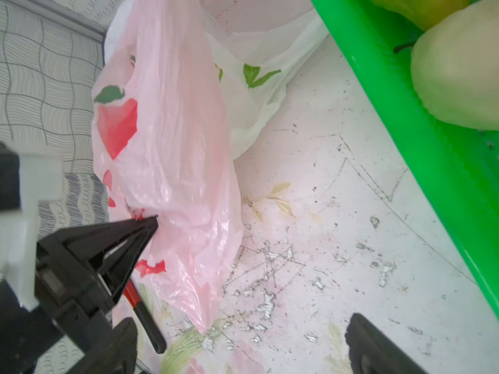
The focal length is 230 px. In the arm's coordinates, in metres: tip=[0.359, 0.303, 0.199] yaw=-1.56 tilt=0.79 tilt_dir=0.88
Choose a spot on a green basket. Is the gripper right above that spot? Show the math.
Green basket: pixel (446, 182)
Where the gripper would land: (347, 253)
Error right in the image: about 0.070 m
Error up in the image: about 0.059 m
Image right, in the arm's axes = (cos(yaw), sin(yaw)) = (cos(-1.56), sin(-1.56)) = (0.011, -1.000)
Image up, in the arm's axes = (-sin(yaw), cos(yaw)) = (1.000, 0.011)
Move = error right * image right + error up * image up = 0.070 * (0.011, -1.000) + 0.059 * (1.000, 0.011) = (0.060, -0.069) m
Target = tip + move = (0.359, 0.303) + (0.060, -0.069) = (0.419, 0.234) m
Length of the move = sqrt(0.060^2 + (-0.069)^2) = 0.091 m
Lined up (within 0.02 m)? 0.091 >= 0.02, so no
